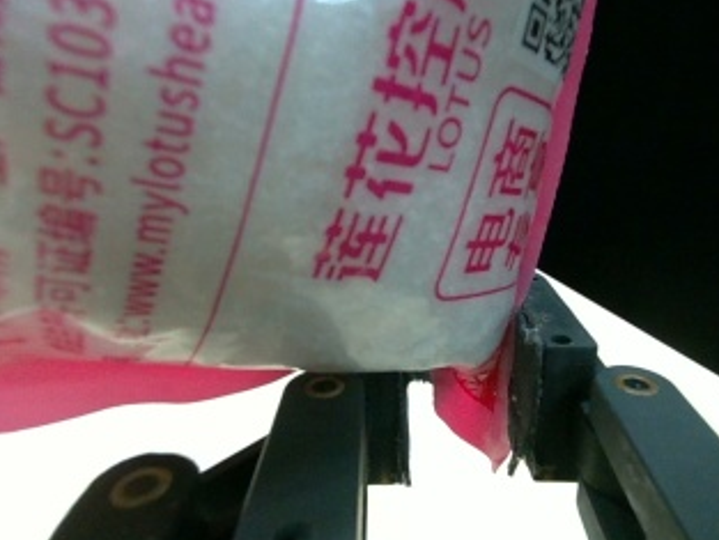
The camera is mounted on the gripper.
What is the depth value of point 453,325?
Roughly 73 mm.
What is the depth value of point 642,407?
Roughly 63 mm.
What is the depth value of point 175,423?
Roughly 195 mm.
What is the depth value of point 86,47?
Roughly 46 mm.
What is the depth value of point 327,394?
Roughly 70 mm.
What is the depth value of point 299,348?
Roughly 69 mm.
